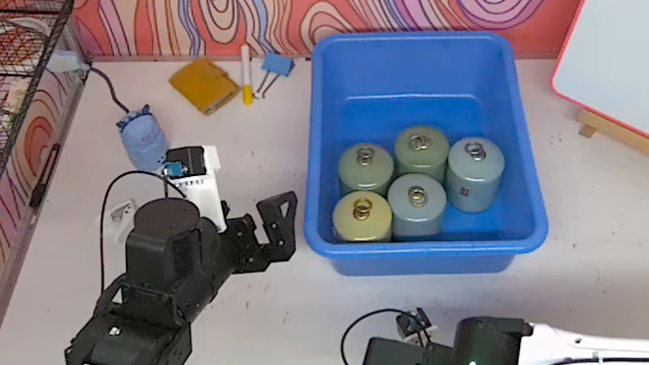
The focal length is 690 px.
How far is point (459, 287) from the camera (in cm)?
94.3
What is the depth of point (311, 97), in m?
1.013
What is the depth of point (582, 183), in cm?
104.8
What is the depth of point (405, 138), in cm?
99.4
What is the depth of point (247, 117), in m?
1.157
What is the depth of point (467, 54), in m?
1.078
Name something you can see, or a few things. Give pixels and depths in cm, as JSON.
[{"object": "blue-grey tea canister", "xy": [417, 202], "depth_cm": 92.7}, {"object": "small blue clip", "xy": [275, 64], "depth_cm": 121.4}, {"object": "yellow sticky note pad", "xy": [207, 87], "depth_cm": 117.5}, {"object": "wooden whiteboard stand", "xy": [591, 124], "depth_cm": 108.0}, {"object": "blue plastic basket", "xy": [364, 88], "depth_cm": 114.8}]
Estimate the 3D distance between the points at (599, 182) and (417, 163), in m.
0.291
